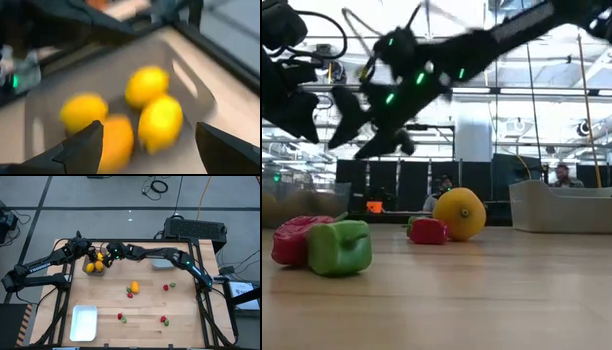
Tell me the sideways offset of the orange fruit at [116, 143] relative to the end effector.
Left 3.1 cm
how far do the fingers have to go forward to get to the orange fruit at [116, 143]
5.9 cm
